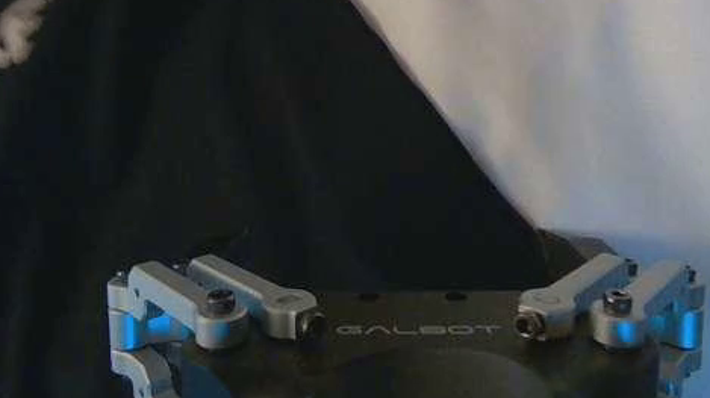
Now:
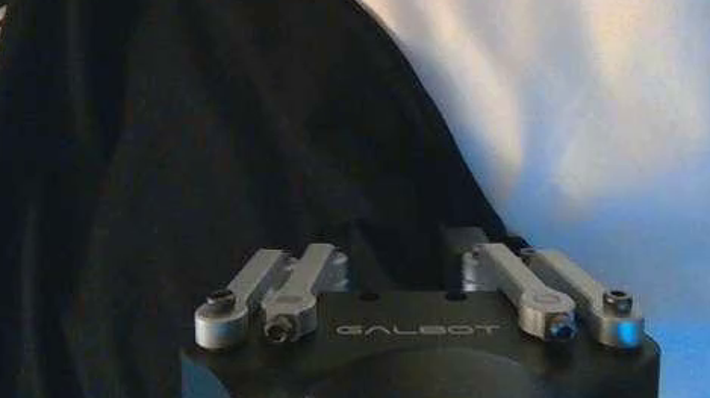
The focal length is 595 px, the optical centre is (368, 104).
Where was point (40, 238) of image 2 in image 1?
[36, 263]
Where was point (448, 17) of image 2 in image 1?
[506, 113]
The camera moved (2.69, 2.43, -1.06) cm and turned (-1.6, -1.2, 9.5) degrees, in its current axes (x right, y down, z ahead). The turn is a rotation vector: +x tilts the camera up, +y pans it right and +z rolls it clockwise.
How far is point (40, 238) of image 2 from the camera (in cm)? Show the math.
In image 1: (36, 263)
Lens distortion: small
Corrected for the turn = (36, 263) rotated by (1.6, 1.2, -9.5) degrees = (83, 294)
Shift in y = 294 - 238 = 56 px
Pixels from centre = 294 - 104 = 190 px
Depth = (focal length * move down - pixels from centre * move ahead) / shift = (595 * 2.43 - 190 * (-1.06)) / 56 = (1445.85 - (-201.4)) / 56 = 1647.25 / 56 = 29.4 cm
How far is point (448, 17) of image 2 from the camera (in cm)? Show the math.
In image 1: (506, 113)
Lens distortion: small
Corrected for the turn = (506, 113) rotated by (1.6, 1.2, -9.5) degrees = (517, 72)
Shift in x = 517 - 448 = 69 px
Pixels from centre = 517 - 368 = 149 px
Depth = (focal length * move right - pixels from centre * move ahead) / shift = (595 * 2.69 - 149 * (-1.06)) / 69 = (1600.55 - (-157.94)) / 69 = 1758.49 / 69 = 25.5 cm
